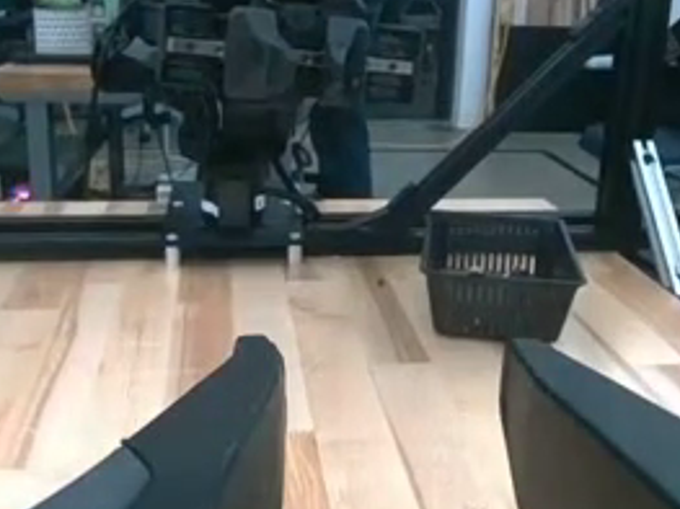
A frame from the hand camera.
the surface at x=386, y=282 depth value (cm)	71
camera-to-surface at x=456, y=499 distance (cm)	43
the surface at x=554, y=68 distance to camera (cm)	74
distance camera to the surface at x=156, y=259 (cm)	75
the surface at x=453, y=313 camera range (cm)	60
